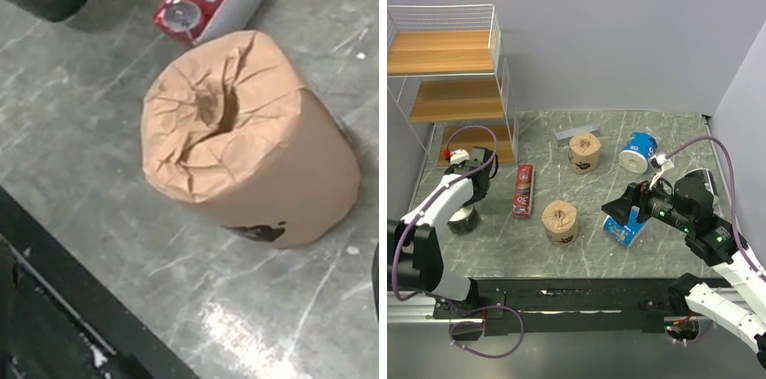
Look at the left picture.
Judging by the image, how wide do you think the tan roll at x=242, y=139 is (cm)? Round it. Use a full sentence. In reality, the tan roll at x=242, y=139 is 10 centimeters wide.
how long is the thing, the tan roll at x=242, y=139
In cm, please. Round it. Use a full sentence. Based on the photo, the length of the tan roll at x=242, y=139 is estimated at 15 centimeters.
